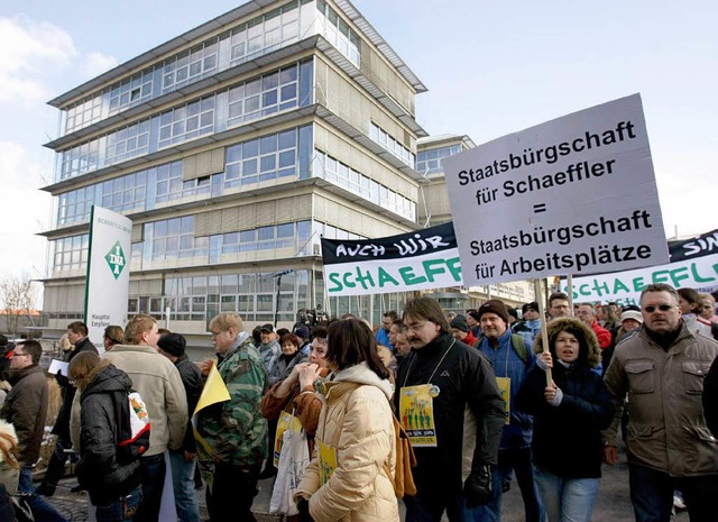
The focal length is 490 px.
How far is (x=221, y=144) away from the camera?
25062 millimetres

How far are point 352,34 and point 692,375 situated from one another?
26.0 meters

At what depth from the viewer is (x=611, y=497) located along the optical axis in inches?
195

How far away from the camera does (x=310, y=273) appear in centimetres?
2192

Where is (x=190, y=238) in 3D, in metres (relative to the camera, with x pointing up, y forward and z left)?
(1.19, 25.91, 8.94)

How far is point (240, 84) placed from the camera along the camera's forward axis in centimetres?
2484

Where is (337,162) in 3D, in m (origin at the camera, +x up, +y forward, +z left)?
(4.79, 23.75, 1.06)

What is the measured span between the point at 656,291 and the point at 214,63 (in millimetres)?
26942

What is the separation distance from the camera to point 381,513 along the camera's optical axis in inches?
88.7

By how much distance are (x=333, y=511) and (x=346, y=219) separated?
22.3 metres

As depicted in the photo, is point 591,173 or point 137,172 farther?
point 137,172

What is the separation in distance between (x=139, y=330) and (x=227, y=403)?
3.54ft

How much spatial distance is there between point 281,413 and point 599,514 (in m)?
3.22

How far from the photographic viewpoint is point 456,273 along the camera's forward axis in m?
7.54

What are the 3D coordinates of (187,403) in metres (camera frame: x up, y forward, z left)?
(-1.27, 4.35, 1.52)

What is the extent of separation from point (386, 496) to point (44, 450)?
6324mm

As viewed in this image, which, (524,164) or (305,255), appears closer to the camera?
(524,164)

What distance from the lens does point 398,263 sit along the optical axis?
784cm

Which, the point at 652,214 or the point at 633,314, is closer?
the point at 652,214

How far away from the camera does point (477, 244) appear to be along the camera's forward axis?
3.81 meters

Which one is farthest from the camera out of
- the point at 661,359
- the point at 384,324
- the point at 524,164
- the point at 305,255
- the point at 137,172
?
the point at 137,172

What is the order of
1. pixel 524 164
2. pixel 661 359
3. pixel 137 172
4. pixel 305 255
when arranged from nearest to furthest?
pixel 661 359, pixel 524 164, pixel 305 255, pixel 137 172

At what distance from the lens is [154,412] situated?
3867 mm
